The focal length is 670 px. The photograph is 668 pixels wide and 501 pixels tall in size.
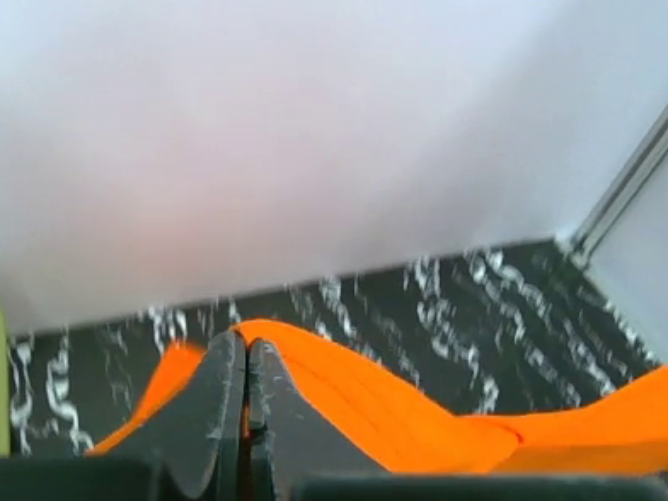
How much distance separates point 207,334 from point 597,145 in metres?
0.550

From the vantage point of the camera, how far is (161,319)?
75.4 cm

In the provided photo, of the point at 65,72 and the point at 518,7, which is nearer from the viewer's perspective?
the point at 65,72

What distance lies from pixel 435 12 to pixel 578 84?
24.9cm

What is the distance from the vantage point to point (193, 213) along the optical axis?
673 mm

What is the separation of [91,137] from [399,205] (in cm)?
39.1

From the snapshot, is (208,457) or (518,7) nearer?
(208,457)

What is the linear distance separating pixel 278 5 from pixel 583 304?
61.4 cm

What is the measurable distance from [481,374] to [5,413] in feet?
1.781

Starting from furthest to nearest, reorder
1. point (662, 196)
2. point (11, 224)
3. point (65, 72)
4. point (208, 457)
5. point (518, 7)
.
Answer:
point (662, 196)
point (518, 7)
point (11, 224)
point (65, 72)
point (208, 457)

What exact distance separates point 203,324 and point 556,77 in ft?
1.569

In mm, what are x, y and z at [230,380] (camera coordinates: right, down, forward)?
(-18, 23, 116)

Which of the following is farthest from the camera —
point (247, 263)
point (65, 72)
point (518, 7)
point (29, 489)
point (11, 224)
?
point (247, 263)

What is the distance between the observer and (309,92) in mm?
620

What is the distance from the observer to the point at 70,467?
3.3 cm

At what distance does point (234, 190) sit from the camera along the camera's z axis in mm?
672

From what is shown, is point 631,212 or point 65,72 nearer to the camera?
point 65,72

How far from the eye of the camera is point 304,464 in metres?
0.082

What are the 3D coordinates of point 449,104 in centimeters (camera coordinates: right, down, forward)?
(11.8, -15.2, 71.7)

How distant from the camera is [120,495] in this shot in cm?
3.4

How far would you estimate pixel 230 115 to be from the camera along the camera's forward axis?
598 millimetres

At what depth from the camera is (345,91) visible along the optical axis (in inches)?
25.09

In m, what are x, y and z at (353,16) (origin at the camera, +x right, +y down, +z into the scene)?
(0.015, -0.200, 0.578)
